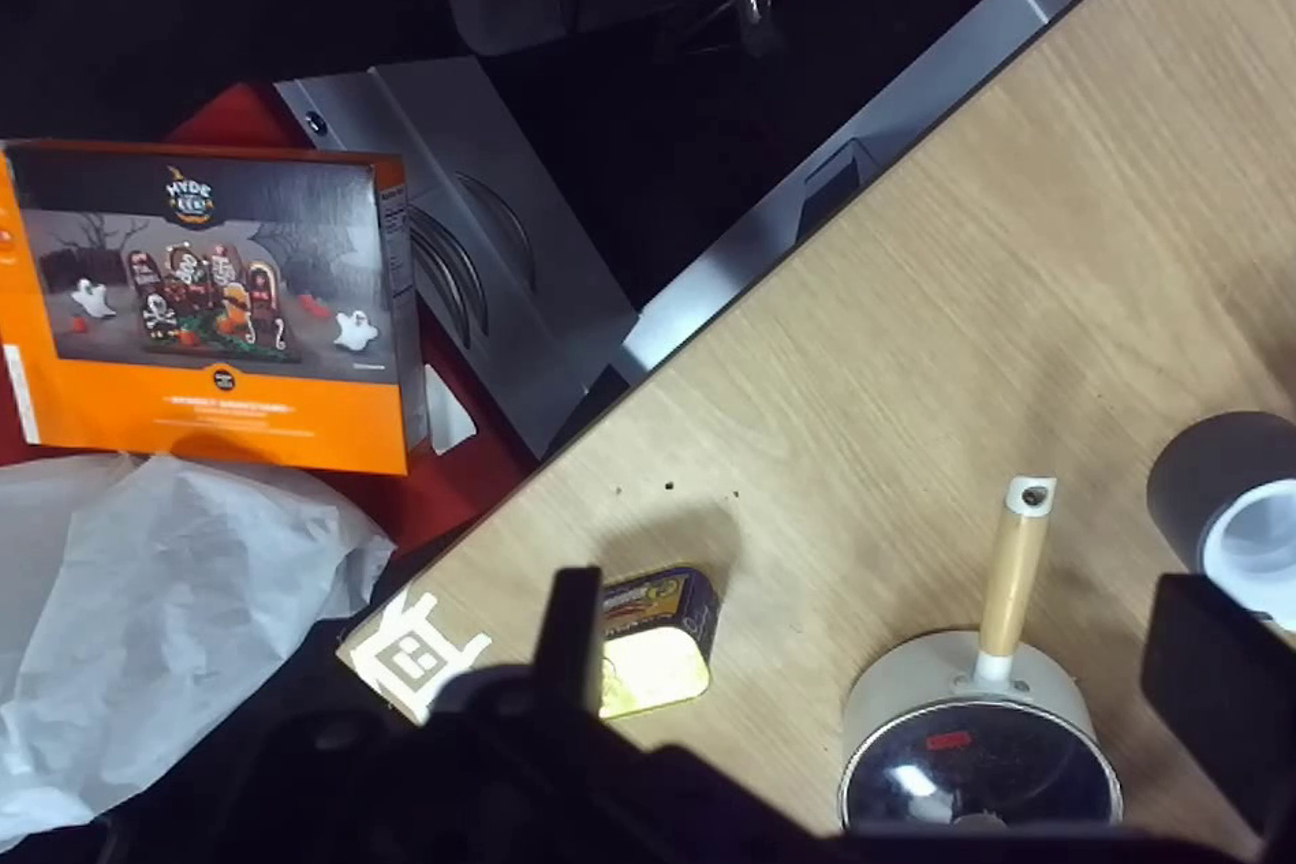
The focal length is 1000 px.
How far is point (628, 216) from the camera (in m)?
1.395
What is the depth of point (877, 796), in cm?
63.5
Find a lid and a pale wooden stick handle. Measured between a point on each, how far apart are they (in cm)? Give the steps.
Lid: at (978, 762), depth ≈ 59.8 cm
Pale wooden stick handle: at (1020, 533), depth ≈ 53.4 cm
Gap across the image ≈ 14.0 cm
Depth gap = 59.8 − 53.4 = 6.4 cm
Distance = √(gap across the image² + depth gap²) = √(14.0² + 6.4²) = 15.4 cm
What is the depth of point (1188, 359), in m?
0.576
